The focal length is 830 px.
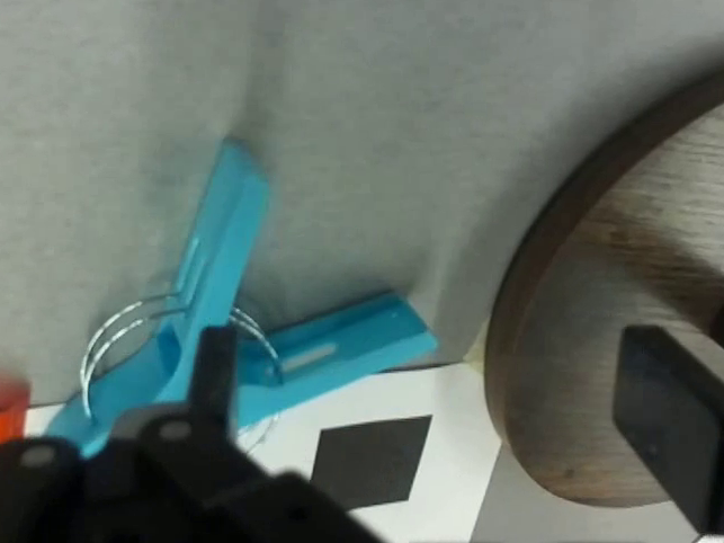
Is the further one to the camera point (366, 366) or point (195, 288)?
point (366, 366)

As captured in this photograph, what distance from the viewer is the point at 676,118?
9.30 inches

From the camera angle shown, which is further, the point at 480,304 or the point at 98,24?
the point at 480,304

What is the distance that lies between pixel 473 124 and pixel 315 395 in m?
0.084

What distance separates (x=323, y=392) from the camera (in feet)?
0.754

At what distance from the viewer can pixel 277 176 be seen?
0.207 m

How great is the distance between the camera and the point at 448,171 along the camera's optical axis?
227 mm

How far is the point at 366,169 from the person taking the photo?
216 millimetres

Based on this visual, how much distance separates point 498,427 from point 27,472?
19.6cm

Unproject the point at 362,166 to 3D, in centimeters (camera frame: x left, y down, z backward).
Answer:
(0.0, -2.7, -21.5)

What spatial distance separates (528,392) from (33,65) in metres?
0.176

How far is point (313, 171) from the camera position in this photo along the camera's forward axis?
8.28 inches

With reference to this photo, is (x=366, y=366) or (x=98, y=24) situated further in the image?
(x=366, y=366)

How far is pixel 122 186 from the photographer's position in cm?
19.2

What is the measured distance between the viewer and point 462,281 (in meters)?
0.251

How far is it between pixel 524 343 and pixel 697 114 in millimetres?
79

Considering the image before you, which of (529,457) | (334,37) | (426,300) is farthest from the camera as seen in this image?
(529,457)

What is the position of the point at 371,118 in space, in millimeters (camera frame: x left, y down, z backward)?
(-2, -38, -208)

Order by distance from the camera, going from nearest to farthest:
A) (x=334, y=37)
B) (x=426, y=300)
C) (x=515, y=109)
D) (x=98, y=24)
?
(x=98, y=24) < (x=334, y=37) < (x=515, y=109) < (x=426, y=300)

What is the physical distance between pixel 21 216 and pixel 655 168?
6.61 inches

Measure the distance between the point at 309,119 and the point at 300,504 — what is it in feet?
0.406

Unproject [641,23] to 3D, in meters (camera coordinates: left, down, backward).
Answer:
(-0.072, -0.065, -0.224)

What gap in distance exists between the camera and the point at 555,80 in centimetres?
22.3
